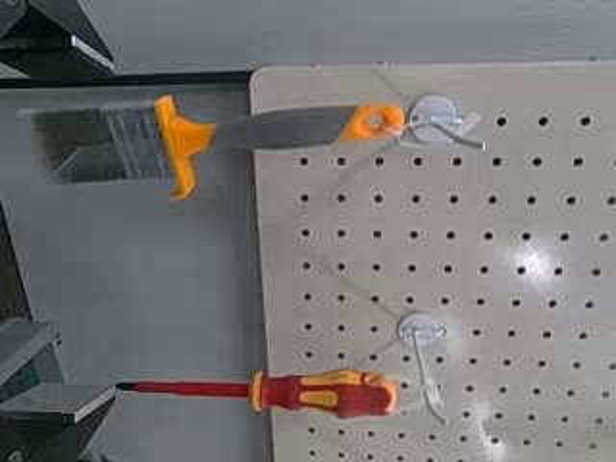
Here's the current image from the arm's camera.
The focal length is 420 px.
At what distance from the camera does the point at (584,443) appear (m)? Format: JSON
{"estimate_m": 0.373}
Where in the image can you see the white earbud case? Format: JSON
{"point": null}
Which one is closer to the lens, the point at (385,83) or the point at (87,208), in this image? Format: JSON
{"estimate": "point at (385,83)"}
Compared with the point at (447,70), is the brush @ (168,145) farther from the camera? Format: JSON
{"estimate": false}
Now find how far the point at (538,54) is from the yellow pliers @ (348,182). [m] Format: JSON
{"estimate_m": null}
